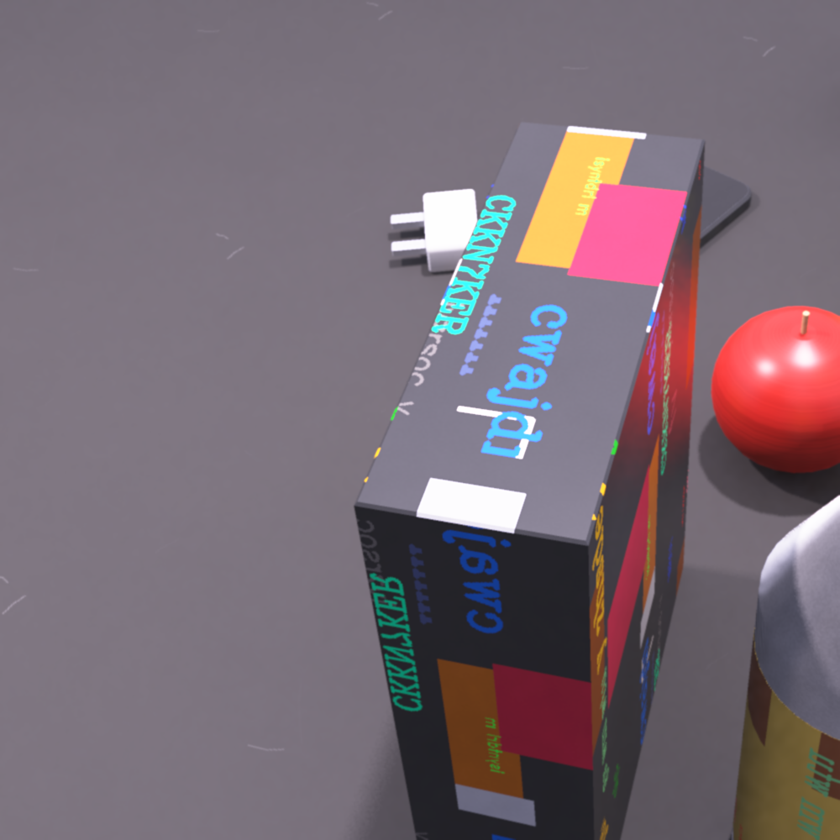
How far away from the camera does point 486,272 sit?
0.426 m

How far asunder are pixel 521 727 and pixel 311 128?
1.668 ft

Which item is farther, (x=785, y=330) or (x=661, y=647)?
(x=785, y=330)

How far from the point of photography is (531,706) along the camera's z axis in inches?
16.19

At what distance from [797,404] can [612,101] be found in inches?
12.02

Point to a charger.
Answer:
[441,228]

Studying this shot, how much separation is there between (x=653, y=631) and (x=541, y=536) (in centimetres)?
18.7

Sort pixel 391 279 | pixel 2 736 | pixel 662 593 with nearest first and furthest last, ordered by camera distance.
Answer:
pixel 662 593 → pixel 2 736 → pixel 391 279

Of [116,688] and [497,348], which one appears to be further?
[116,688]

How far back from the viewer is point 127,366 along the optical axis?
2.383 ft

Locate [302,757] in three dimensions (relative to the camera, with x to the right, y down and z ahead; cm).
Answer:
(-4.4, 12.6, 56.4)

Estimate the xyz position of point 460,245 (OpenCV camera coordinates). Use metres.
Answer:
(0.020, -0.086, 0.741)

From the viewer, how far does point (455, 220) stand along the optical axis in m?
0.753

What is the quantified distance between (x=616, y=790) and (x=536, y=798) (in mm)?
58

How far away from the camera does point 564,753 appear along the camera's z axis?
16.66 inches

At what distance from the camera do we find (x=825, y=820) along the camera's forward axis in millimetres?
439

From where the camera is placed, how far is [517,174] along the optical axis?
457 mm

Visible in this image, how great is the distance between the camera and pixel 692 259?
1.565ft
